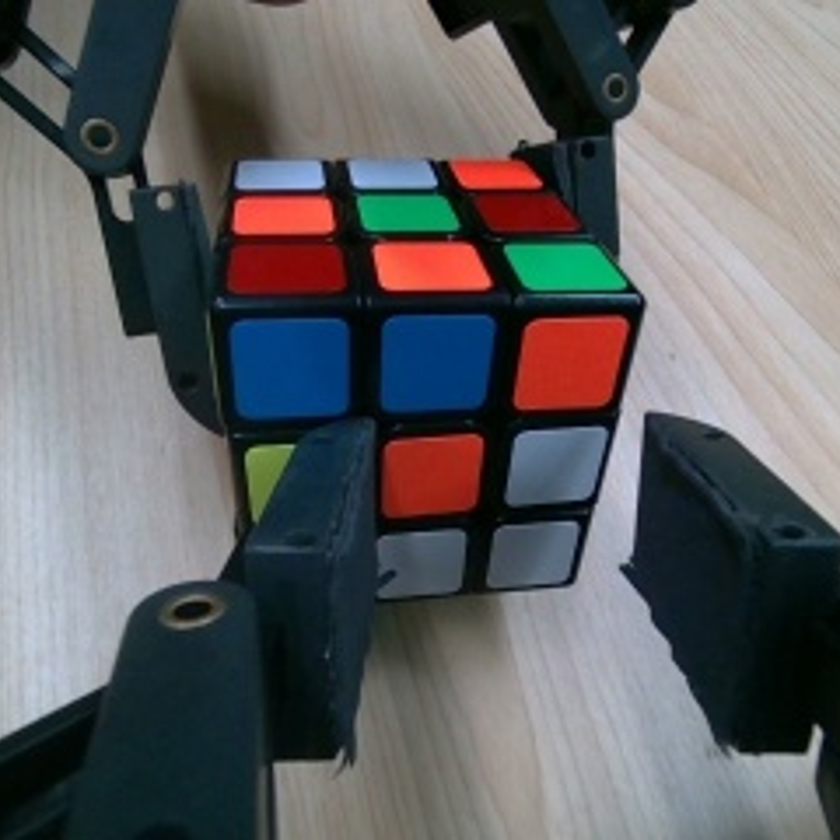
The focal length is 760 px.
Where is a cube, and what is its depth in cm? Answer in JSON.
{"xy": [428, 369], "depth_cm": 8.7}
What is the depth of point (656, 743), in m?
0.140
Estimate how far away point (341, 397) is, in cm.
8.6
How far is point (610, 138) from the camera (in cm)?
13.0
